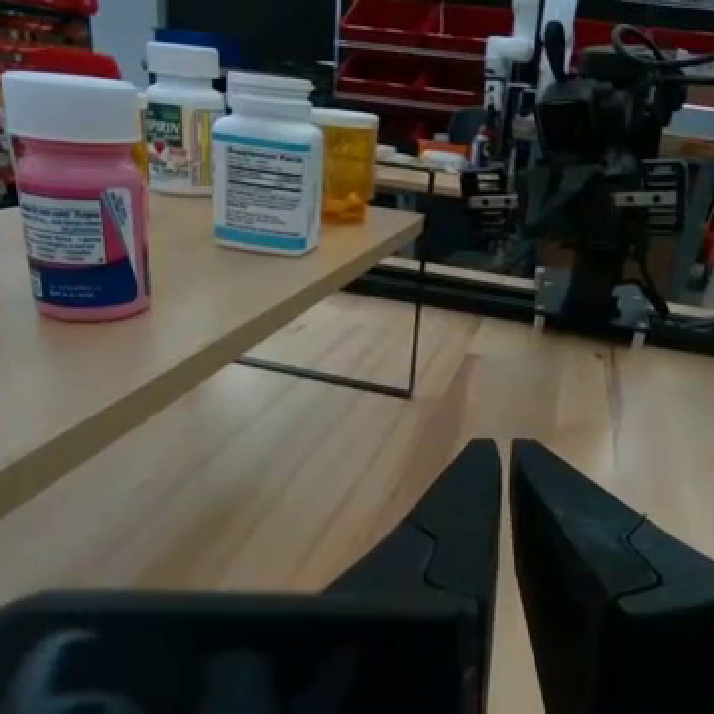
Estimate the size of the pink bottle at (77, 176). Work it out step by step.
Real size ≈ 7.8 cm
Edge pixels: (69, 76), (91, 321)
Apparent size = √((91 - 69)² + (321 - 76)²) = 246 px
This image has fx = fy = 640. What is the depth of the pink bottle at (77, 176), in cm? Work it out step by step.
Distance = focal length × real size / apparent size = 640 × 7.8 / 246 = 20.3 cm
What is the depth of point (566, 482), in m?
0.09
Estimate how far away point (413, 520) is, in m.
0.07
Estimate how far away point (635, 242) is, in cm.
51.1
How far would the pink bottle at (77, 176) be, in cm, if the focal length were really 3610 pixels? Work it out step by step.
Distance = focal length × real size / apparent size = 3610 × 7.8 / 246 = 114.5 cm
